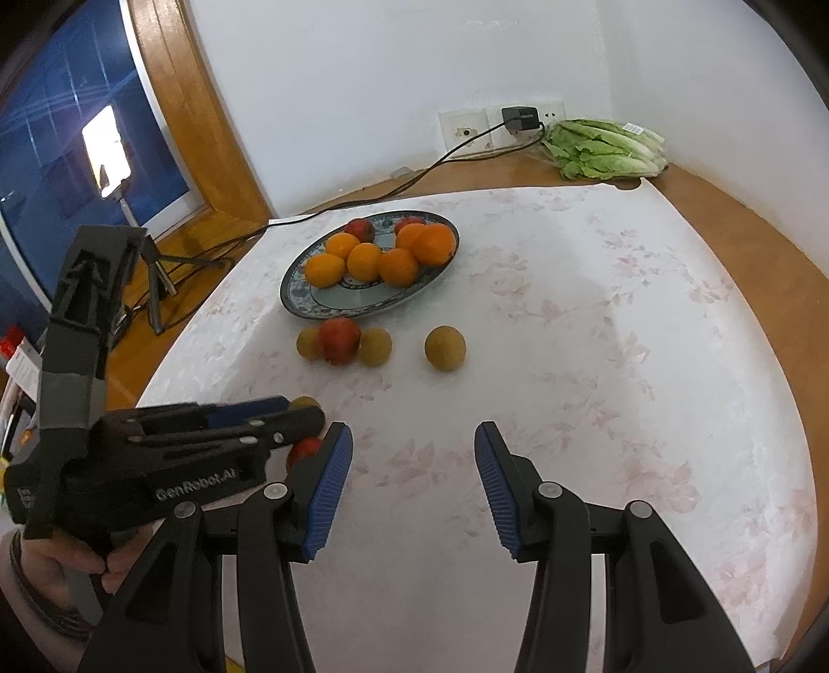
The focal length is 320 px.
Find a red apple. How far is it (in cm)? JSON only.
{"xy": [298, 447], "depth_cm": 15.7}
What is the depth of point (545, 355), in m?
0.191
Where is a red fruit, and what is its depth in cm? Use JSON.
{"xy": [338, 339], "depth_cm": 20.9}
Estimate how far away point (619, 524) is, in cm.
6.2
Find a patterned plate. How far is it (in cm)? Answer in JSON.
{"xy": [352, 297], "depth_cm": 27.1}
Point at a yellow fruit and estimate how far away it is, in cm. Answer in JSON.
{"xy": [324, 269], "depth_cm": 27.4}
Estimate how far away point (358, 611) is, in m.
0.115
